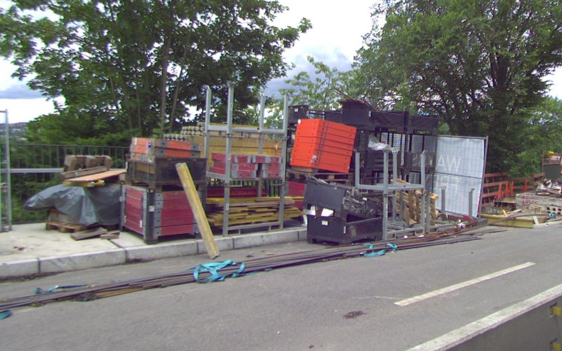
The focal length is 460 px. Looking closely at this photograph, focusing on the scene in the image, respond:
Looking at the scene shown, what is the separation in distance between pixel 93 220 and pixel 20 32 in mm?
6087

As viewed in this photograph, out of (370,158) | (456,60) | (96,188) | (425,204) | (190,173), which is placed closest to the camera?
(190,173)

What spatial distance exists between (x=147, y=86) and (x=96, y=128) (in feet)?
5.31

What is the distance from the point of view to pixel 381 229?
8.29 m

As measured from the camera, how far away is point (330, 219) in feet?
25.3

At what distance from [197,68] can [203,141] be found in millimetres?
3417

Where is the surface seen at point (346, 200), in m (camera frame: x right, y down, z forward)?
(1.18, 0.42, 8.09)

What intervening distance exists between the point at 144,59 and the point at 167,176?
5.89 metres

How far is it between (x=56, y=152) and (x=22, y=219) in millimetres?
1454

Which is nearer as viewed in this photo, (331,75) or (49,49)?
(49,49)

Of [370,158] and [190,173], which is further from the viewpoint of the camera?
[370,158]

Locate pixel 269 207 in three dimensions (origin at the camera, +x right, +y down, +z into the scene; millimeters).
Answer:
(-182, 544, 8184)

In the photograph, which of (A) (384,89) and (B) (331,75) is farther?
(A) (384,89)

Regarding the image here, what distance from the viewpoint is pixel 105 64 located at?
33.8 feet

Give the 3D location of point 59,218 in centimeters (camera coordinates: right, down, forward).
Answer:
(-350, 66, 772)

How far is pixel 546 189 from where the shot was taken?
1730 cm

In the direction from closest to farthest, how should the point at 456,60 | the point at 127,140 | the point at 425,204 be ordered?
1. the point at 425,204
2. the point at 127,140
3. the point at 456,60

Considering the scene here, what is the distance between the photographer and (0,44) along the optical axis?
37.0 feet

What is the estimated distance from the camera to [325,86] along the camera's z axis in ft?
59.9

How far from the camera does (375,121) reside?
32.0 feet

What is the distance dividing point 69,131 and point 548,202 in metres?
16.1

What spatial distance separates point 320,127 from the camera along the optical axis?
29.6 ft

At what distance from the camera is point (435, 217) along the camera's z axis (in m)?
9.76
